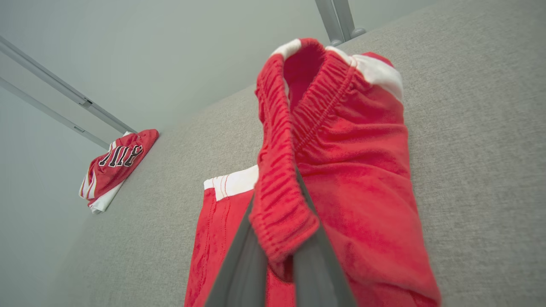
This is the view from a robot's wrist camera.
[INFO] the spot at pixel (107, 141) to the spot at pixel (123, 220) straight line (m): 0.770
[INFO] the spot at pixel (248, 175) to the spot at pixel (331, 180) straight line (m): 0.122
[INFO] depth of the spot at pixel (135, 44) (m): 0.659
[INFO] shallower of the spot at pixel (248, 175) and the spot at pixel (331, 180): spot at pixel (331, 180)
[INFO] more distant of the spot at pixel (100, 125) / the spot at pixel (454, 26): spot at pixel (100, 125)
